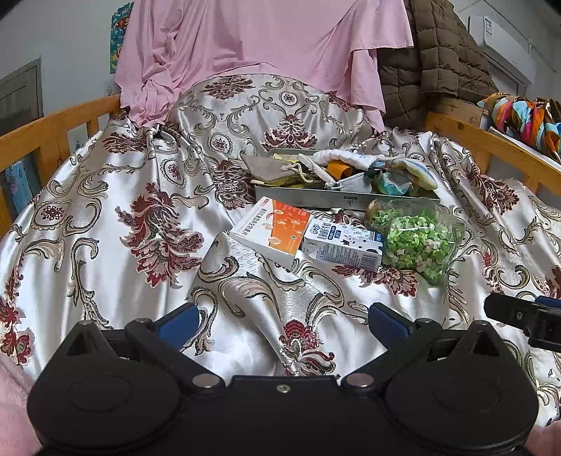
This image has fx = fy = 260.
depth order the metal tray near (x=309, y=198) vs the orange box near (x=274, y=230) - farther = metal tray
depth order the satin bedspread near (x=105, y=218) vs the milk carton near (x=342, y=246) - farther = milk carton
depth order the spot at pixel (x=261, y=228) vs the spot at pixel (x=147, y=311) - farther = spot at pixel (x=261, y=228)
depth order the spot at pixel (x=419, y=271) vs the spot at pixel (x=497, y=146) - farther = spot at pixel (x=497, y=146)
